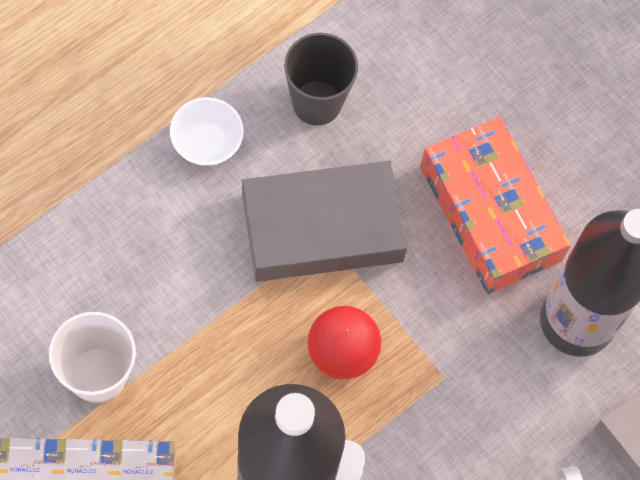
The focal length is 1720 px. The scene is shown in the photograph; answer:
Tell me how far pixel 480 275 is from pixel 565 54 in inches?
12.21

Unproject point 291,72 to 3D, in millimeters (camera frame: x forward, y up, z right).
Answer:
(1979, 193, -33)

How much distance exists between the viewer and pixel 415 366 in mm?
1928

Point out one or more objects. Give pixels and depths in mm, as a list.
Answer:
- box [323, 221]: 1933 mm

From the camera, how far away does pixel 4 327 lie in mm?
1921

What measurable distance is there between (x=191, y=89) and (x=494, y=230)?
103.9 centimetres

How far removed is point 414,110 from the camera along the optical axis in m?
2.04

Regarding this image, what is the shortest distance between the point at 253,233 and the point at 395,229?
0.16 meters

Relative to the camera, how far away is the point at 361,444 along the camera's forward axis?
6.216ft

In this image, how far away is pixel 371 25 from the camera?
207.3cm

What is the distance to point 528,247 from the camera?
1.92 metres

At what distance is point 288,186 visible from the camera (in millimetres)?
1945

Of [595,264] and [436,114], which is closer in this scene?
[595,264]

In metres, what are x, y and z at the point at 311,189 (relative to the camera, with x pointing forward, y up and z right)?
(1.945, 0.057, -0.010)

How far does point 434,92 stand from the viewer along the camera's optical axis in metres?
2.05

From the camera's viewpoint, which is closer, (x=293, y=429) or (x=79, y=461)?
(x=293, y=429)

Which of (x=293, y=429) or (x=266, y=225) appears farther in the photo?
(x=266, y=225)

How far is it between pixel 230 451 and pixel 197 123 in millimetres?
392
